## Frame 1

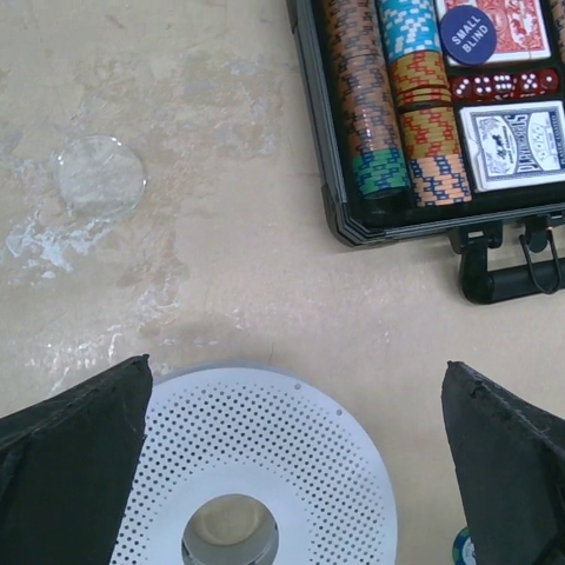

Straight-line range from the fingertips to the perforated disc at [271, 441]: 0.161 m.
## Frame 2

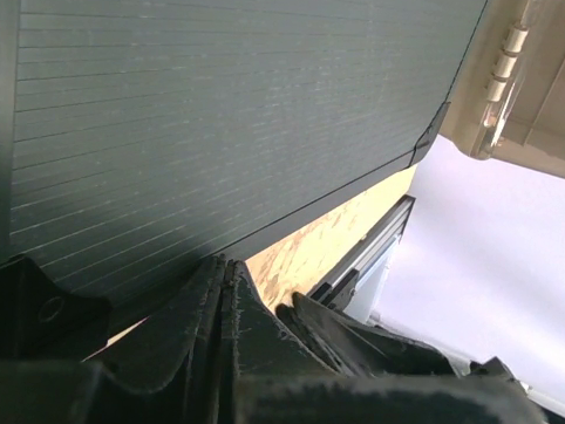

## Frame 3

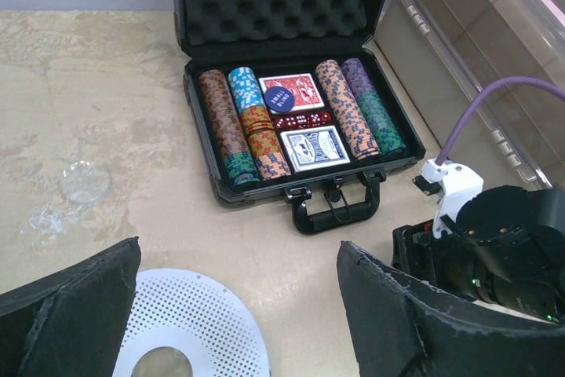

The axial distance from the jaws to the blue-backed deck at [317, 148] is 0.290 m.
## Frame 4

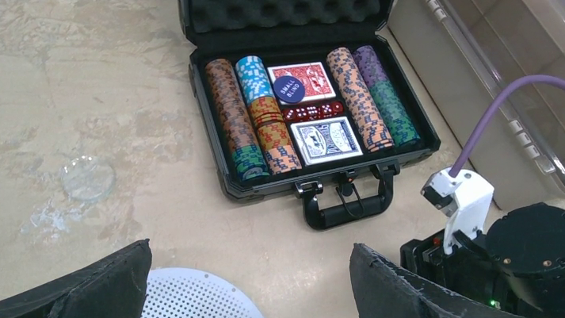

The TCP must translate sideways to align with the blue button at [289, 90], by 0.038 m right.
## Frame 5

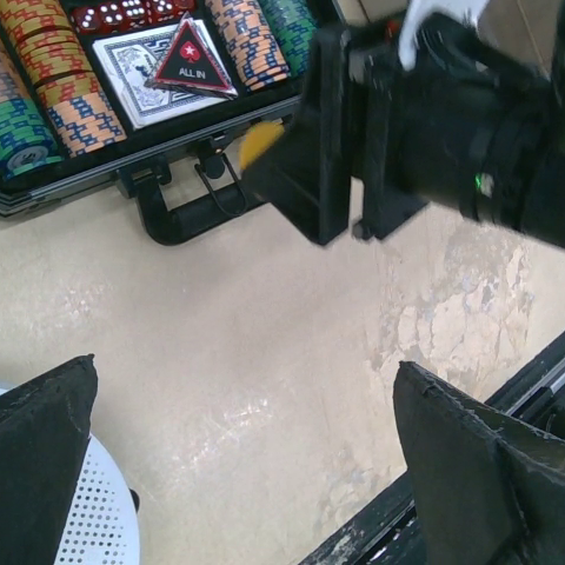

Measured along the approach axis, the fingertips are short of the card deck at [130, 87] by 0.259 m.
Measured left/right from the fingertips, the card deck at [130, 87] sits 0.090 m left.
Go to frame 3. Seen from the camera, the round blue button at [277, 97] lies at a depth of 0.506 m.
